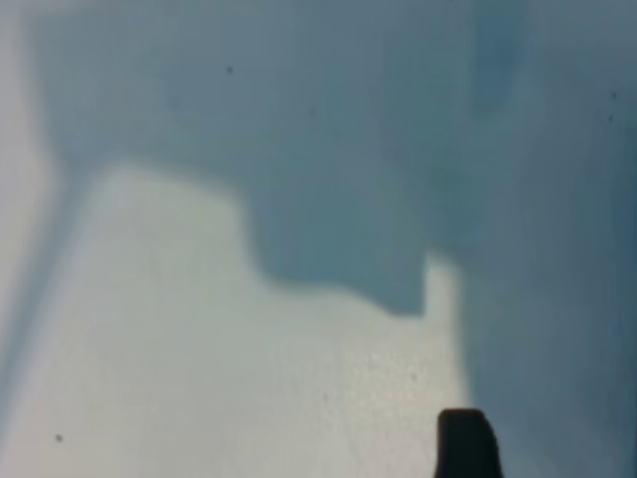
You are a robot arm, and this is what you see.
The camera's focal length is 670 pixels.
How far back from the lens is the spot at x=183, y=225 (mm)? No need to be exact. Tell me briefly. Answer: Around 128 mm.
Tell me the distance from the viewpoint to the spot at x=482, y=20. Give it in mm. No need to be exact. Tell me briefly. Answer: Roughly 113 mm from the viewpoint.
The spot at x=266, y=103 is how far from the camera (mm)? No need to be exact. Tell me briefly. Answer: Looks like 119 mm.
